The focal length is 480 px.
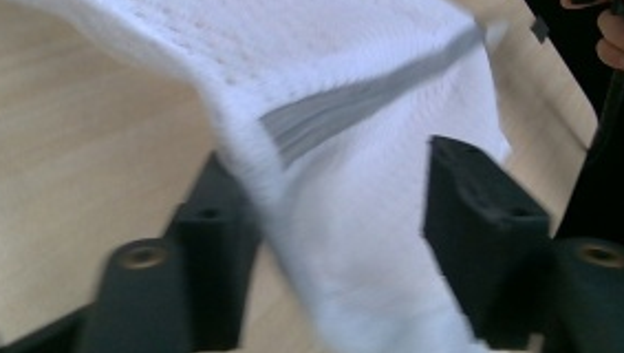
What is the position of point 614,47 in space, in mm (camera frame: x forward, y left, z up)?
(315, -200, 86)

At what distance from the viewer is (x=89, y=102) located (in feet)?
0.53

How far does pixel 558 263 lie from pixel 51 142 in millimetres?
145

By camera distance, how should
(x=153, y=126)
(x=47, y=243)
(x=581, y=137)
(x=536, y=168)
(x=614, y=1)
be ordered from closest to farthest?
(x=47, y=243), (x=153, y=126), (x=614, y=1), (x=536, y=168), (x=581, y=137)

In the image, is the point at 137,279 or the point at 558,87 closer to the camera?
the point at 137,279

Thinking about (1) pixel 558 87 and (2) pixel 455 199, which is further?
(1) pixel 558 87

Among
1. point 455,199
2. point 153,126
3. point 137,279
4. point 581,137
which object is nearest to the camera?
point 137,279

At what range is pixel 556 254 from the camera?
0.07 m

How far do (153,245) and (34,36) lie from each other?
0.412 ft

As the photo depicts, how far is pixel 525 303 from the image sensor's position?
7.9cm

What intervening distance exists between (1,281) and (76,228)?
2.4 cm

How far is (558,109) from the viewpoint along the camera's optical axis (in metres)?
0.48

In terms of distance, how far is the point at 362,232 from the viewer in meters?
0.21

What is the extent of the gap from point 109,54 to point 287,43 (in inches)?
2.99

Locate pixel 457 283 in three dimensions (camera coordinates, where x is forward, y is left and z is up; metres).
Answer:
(0.092, -0.027, -0.020)

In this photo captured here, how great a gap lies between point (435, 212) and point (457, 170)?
13 millimetres

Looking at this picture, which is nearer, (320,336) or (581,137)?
(320,336)

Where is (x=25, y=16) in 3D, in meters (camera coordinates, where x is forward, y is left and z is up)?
(0.157, 0.099, 0.055)

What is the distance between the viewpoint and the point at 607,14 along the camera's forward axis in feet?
1.03

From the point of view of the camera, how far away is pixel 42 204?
0.468 ft

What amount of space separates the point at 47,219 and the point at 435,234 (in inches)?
4.44

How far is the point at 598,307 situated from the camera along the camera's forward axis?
0.06 metres

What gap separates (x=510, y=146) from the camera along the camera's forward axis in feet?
1.23
